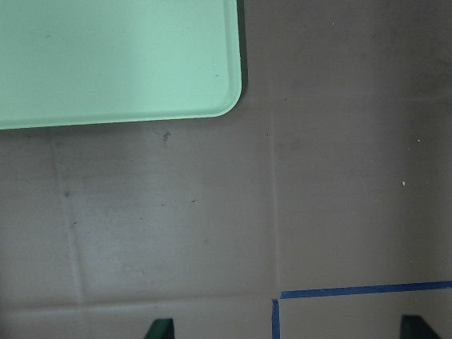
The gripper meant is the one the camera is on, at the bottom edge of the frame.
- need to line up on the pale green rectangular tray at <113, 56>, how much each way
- 6.8 inches left; 7.3 inches up
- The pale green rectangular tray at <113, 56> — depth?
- Roughly 16.1 inches
